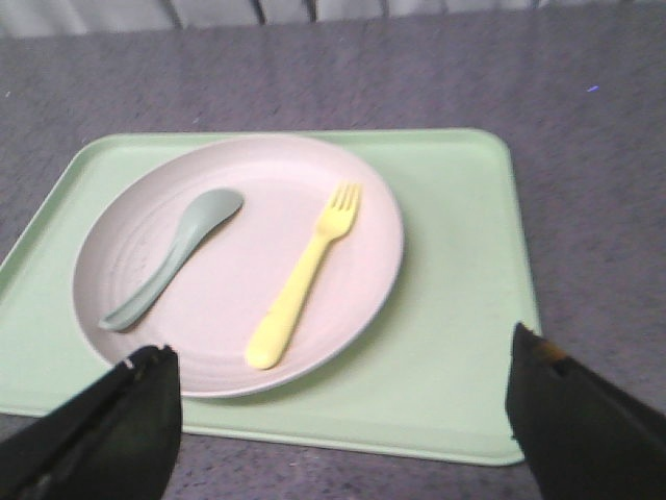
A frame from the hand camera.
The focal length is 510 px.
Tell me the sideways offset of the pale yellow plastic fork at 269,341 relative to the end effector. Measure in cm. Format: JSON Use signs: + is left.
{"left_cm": 4.2}
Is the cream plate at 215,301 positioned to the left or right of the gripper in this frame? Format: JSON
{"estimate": "left"}
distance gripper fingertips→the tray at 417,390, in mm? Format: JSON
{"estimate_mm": 194}
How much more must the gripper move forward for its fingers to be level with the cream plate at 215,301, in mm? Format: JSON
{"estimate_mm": 217}
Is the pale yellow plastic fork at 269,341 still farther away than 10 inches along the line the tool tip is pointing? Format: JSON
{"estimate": false}
